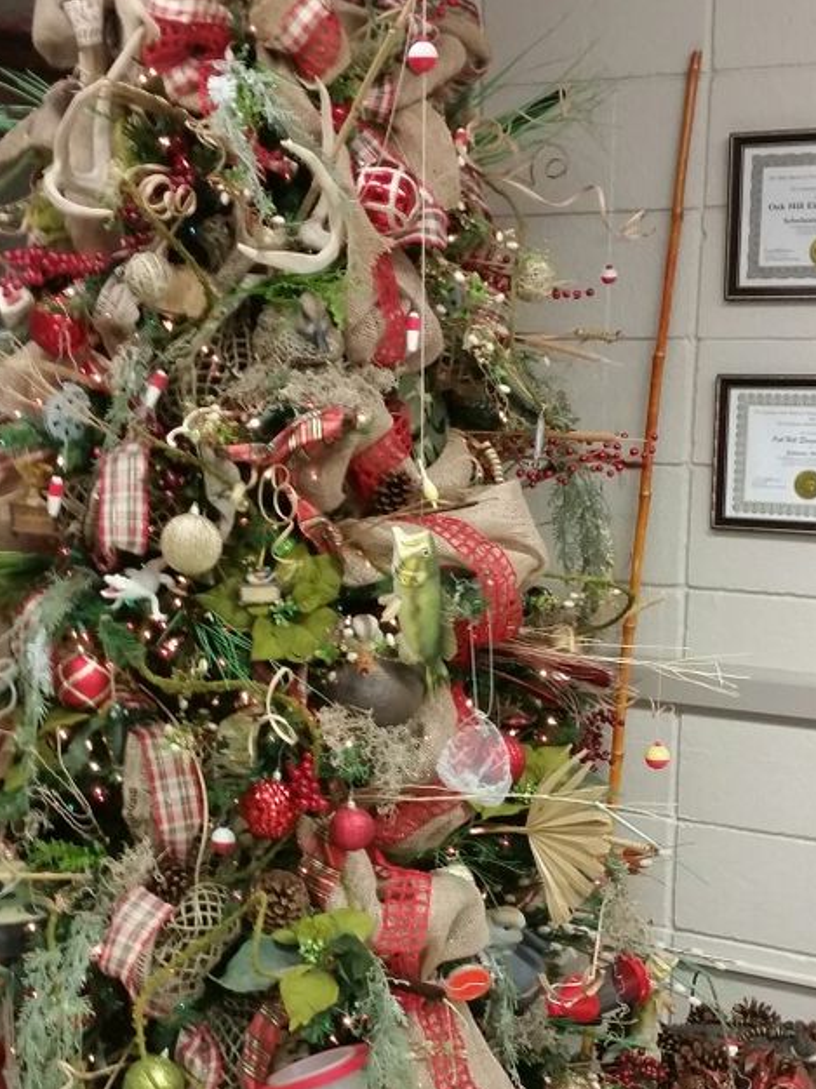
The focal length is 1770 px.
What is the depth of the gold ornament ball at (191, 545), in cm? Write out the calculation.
Edge pixels: (192, 510), (192, 580)
True size ≈ 8.1 cm
Size in pixels = 580 − 510 = 70 px
Distance = focal length × true size ÷ size in pixels = 1770 × 8.1 ÷ 70 = 204.8 cm
